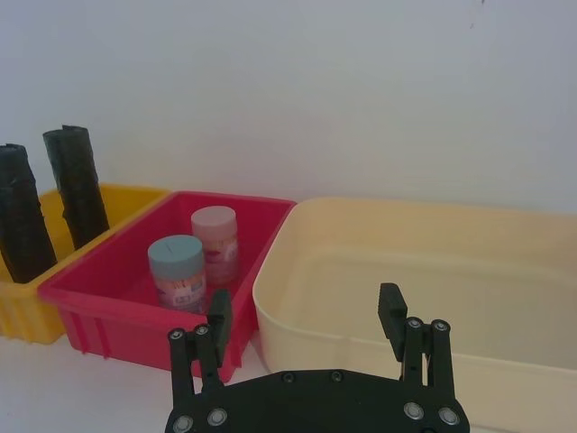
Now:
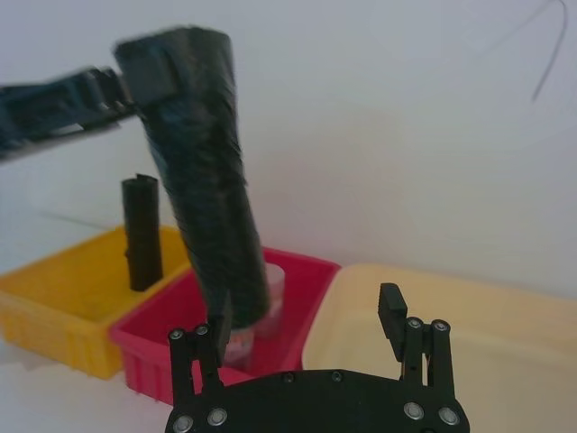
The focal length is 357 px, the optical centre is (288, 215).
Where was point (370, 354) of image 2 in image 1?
[332, 286]
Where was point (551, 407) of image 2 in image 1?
[506, 312]
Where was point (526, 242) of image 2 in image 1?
[481, 159]
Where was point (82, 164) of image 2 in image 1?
[6, 127]
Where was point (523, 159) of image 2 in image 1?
[473, 71]
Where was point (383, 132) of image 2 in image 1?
[328, 55]
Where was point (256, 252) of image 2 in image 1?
moved
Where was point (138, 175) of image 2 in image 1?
[63, 126]
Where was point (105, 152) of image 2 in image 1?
[30, 111]
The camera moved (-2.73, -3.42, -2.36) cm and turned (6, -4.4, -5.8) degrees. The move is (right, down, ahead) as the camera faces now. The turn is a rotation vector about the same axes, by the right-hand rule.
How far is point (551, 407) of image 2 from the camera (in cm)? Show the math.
In image 1: (506, 312)
Lens distortion: small
Without the rotation = (506, 312) rotated by (-6, 4.4, 5.8) degrees = (541, 385)
Parallax in y = 385 − 407 = -22 px
Pixels from centre = 385 − 215 = 170 px
Depth = (focal length × move down − pixels from centre × move ahead) / parallax = (357 × (-3.42) − 170 × (-2.36)) / (-22) = (-1220.94 − (-401.2)) / (-22) = -819.74 / (-22) = 37.3 cm
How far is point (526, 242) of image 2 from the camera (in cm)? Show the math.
In image 1: (481, 159)
Lens distortion: small
Without the rotation = (481, 159) rotated by (-6, 4.4, 5.8) degrees = (519, 217)
Parallax in y = 217 − 242 = -25 px
Pixels from centre = 217 − 215 = 2 px
Depth = (focal length × move down − pixels from centre × move ahead) / parallax = (357 × (-3.42) − 2 × (-2.36)) / (-25) = (-1220.94 − (-4.72)) / (-25) = -1216.22 / (-25) = 48.6 cm
